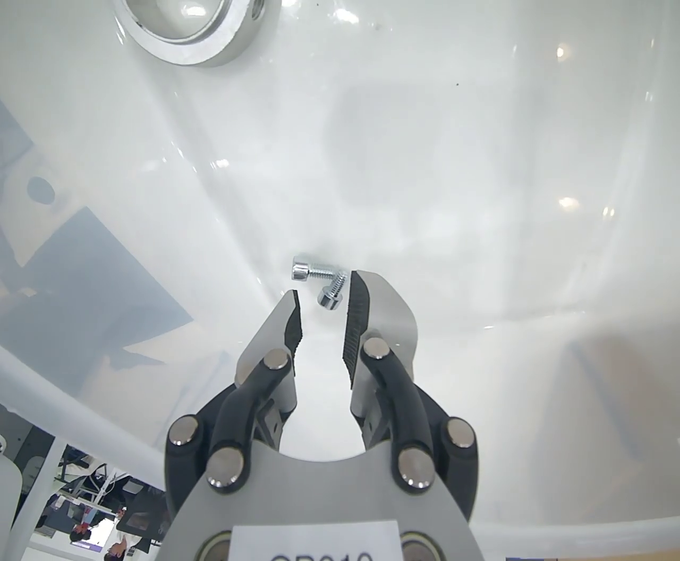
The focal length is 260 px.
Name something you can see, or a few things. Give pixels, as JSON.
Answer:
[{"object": "metal ring", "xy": [186, 32]}]

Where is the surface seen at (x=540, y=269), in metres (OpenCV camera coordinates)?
(0.096, -0.002, 0.116)

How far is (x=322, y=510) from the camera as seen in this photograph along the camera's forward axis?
51mm

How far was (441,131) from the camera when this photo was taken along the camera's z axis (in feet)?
0.299

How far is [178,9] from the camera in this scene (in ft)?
0.265

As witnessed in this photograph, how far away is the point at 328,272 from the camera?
0.455ft

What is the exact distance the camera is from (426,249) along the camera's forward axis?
0.397 ft

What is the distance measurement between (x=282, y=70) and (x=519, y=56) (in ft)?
0.258

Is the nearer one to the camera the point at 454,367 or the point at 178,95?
the point at 178,95

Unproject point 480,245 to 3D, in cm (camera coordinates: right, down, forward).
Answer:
(6.6, -1.3, 11.4)

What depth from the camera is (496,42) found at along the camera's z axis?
0.073 meters

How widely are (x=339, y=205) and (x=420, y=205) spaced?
0.036 metres

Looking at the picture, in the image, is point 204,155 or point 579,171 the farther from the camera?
point 204,155

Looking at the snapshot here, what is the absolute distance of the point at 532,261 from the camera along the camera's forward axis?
114 mm

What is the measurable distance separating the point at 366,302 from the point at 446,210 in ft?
0.173

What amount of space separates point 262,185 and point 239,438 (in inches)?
3.88

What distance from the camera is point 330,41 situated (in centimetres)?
8.1

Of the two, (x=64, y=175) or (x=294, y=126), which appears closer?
(x=294, y=126)
